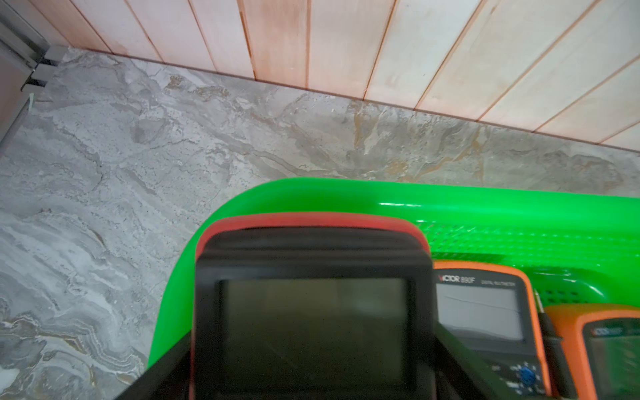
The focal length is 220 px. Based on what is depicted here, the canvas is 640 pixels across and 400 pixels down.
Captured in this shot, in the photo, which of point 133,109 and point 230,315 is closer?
point 230,315

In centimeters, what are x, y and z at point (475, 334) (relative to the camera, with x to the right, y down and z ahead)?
(10.7, 8.0, 14.8)

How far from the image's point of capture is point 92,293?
0.191 metres

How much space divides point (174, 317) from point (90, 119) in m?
0.256

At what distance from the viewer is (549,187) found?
231 mm

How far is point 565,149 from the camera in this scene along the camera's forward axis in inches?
9.61

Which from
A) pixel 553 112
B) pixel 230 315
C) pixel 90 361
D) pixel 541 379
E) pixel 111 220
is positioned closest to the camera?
pixel 230 315

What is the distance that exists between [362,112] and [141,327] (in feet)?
0.926

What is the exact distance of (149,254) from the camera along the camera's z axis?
7.92 inches

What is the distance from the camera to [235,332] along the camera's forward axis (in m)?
0.062

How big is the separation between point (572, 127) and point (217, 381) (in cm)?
38.9

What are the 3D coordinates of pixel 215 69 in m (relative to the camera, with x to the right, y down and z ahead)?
(-0.118, -0.151, 0.269)

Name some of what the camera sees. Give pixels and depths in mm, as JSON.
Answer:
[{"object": "red multimeter", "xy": [311, 243], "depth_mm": 66}]

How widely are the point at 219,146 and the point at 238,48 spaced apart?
0.337 ft

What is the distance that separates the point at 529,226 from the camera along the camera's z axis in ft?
0.424

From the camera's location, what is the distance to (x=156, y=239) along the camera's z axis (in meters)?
0.205

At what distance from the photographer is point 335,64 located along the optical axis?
0.237 m
